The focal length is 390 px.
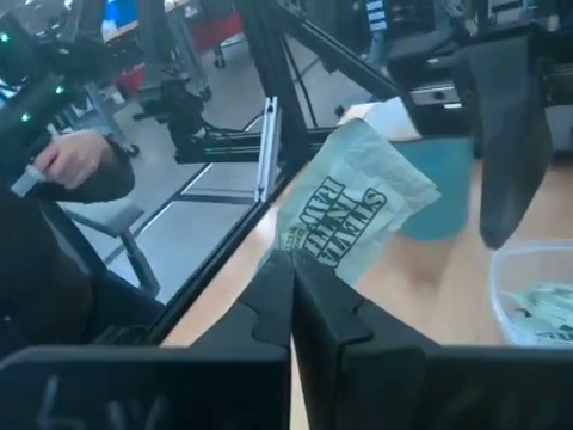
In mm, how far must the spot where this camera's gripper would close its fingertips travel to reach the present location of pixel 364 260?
22

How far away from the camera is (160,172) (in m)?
3.359

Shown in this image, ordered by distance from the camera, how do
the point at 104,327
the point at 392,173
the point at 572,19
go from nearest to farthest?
1. the point at 392,173
2. the point at 572,19
3. the point at 104,327

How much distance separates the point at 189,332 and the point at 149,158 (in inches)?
142.86

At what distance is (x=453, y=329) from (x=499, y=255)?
7.1 centimetres

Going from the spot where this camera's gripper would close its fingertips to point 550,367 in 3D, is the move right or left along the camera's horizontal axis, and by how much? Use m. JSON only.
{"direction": "right", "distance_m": 0.024}

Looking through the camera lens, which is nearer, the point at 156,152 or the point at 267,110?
the point at 267,110

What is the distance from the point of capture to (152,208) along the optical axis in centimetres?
281.4

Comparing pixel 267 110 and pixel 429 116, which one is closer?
pixel 429 116

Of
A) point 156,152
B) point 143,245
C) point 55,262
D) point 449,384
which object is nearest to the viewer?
point 449,384

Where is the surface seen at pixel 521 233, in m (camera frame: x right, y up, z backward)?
(0.213, -0.017, -0.375)

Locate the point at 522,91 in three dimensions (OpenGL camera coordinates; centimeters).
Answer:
(9.0, 4.7, -15.6)

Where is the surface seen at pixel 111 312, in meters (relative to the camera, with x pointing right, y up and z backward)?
(-0.376, -0.209, -0.798)

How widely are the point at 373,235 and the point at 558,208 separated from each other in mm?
363

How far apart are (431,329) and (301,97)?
1.294 feet

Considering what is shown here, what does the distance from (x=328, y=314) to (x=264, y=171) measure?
500mm

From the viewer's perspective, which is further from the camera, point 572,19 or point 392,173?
point 572,19

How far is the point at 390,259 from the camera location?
395 mm

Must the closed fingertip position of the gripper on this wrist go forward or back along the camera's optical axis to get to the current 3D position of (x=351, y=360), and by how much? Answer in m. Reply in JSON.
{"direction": "back", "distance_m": 0.051}

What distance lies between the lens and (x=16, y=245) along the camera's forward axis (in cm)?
59.1

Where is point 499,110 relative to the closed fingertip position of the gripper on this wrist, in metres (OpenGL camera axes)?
(0.083, 0.059, -0.049)

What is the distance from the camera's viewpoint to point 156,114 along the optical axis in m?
0.713

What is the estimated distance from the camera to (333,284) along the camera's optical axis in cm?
8.5

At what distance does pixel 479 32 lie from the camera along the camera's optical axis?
182 mm

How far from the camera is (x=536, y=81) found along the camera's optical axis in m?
0.167

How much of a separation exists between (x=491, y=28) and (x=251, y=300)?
6.88 inches

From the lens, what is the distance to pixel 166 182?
10.294 ft
